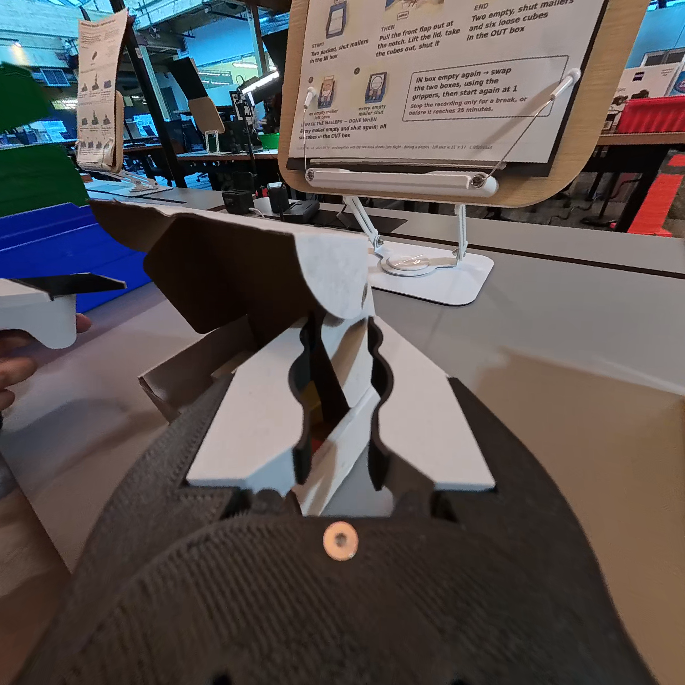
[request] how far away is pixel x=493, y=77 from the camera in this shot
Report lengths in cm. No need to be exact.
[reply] About 25 cm
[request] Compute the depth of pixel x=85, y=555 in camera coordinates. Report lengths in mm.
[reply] About 52 mm
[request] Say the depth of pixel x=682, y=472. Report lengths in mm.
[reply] About 186 mm
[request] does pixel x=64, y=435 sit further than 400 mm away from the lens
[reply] No
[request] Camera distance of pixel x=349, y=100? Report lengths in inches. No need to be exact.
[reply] About 12 in
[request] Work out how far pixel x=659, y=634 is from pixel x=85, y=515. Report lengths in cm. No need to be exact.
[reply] About 32 cm
